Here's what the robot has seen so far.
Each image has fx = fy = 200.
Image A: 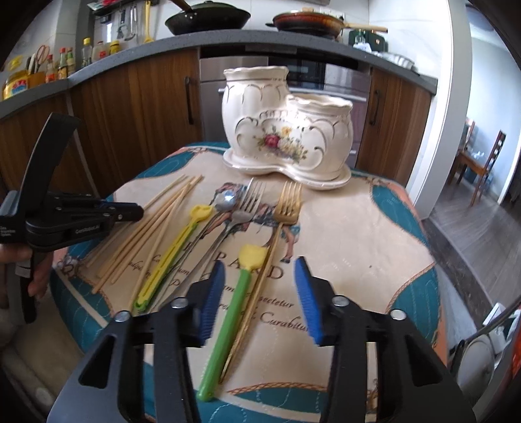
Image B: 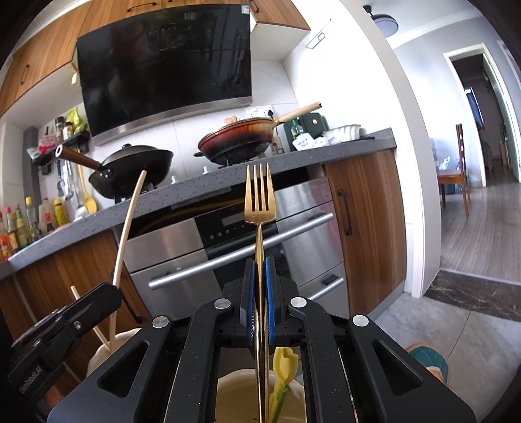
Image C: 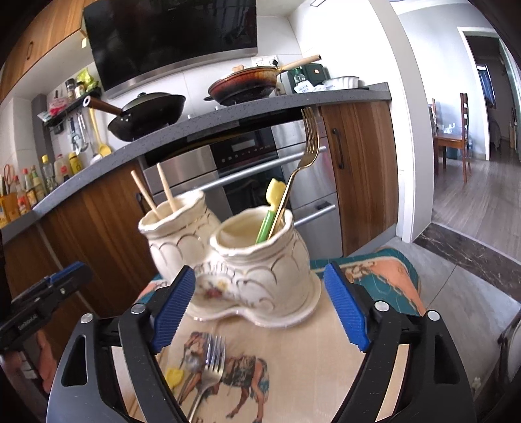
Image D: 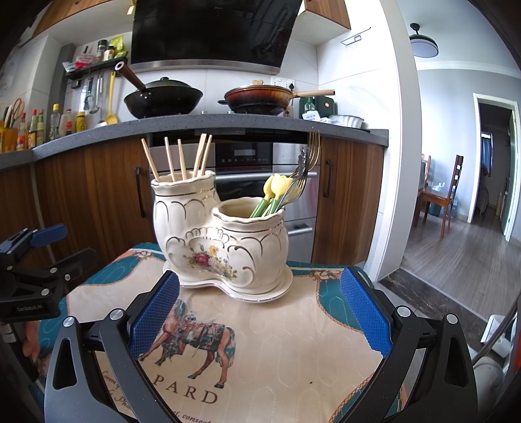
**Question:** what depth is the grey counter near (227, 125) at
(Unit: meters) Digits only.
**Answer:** 0.532

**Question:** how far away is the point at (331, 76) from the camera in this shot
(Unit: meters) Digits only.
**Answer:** 1.060

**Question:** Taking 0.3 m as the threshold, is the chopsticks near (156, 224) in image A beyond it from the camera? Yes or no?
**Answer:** No.

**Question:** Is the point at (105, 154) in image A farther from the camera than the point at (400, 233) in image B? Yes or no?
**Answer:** No.

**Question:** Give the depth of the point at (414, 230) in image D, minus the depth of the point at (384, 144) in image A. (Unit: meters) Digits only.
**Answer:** 0.952

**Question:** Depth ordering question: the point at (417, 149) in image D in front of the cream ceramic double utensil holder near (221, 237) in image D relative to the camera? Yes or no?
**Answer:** No.

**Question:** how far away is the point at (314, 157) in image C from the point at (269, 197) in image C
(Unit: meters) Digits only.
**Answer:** 0.058

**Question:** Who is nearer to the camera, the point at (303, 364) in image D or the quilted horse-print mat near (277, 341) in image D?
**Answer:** point at (303, 364) in image D

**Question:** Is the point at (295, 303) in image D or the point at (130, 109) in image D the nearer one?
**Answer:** point at (295, 303) in image D

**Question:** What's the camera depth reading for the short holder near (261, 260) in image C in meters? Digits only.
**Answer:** 0.159

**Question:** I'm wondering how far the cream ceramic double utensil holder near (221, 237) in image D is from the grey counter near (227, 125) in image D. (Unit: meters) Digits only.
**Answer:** 0.434

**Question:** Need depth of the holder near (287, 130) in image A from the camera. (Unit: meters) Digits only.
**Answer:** 0.214

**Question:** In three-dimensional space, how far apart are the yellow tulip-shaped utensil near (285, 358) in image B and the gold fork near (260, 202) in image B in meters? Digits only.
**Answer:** 0.121

